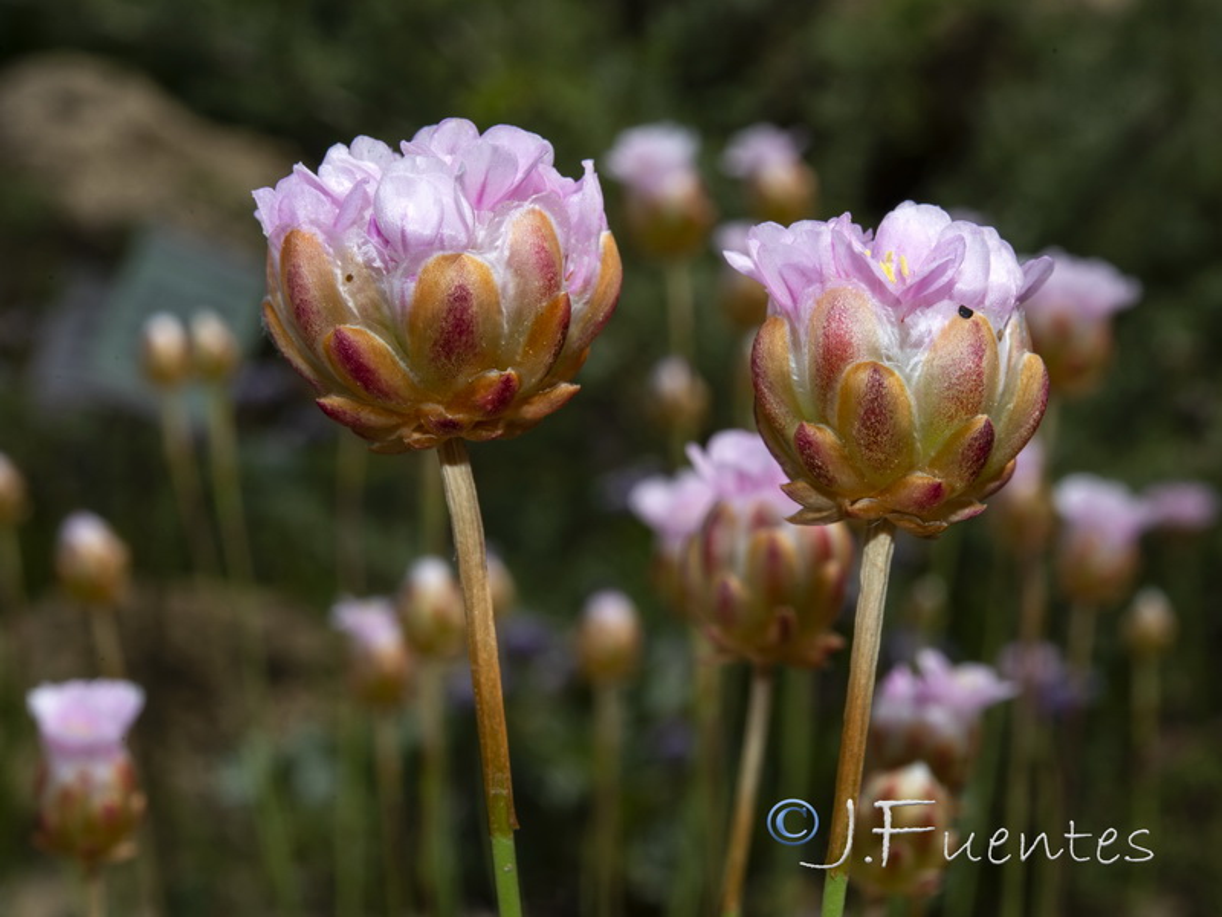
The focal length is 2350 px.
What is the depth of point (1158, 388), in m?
0.396
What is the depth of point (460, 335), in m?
0.159
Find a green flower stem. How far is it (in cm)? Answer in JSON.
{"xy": [185, 480], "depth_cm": 34.2}
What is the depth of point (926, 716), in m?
0.206
